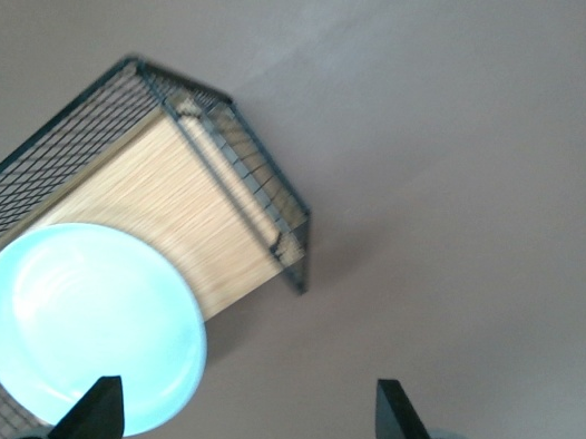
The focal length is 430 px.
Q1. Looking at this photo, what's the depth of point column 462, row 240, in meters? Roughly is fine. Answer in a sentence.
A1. The distance between the lens and point column 462, row 240 is 0.48 meters.

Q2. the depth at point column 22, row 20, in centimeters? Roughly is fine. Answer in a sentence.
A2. From where the picture was taken, point column 22, row 20 is about 46 centimeters away.

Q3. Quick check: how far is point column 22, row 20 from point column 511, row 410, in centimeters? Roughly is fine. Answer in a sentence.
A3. In the real scene, point column 22, row 20 and point column 511, row 410 are separated by 72 centimeters, point to point.

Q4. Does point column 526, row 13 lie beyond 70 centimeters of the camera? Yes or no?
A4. No.

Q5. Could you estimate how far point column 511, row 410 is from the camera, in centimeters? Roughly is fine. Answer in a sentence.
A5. The estimated depth of point column 511, row 410 from the camera is 52 centimeters.

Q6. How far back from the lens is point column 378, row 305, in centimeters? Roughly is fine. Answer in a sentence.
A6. In this image, the depth of point column 378, row 305 is roughly 50 centimeters.

